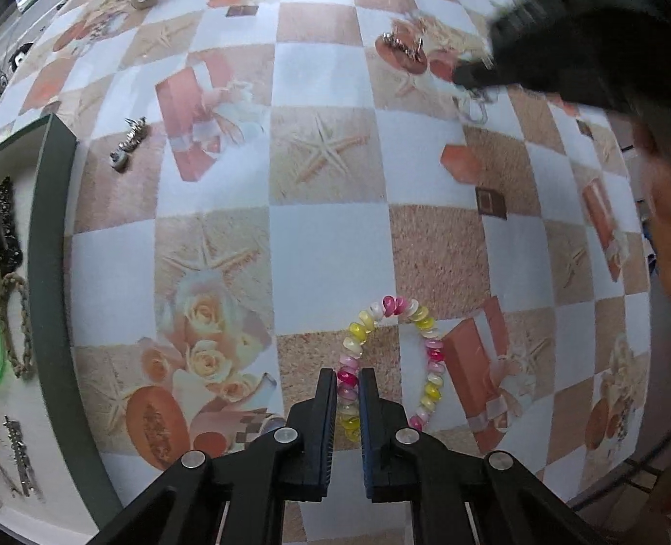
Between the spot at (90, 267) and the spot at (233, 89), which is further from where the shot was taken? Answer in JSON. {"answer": "spot at (233, 89)"}
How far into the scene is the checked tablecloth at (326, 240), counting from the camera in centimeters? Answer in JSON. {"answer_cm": 14.4}
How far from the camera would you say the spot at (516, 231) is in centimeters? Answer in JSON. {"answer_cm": 16.4}
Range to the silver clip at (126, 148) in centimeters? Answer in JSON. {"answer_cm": 13.4}
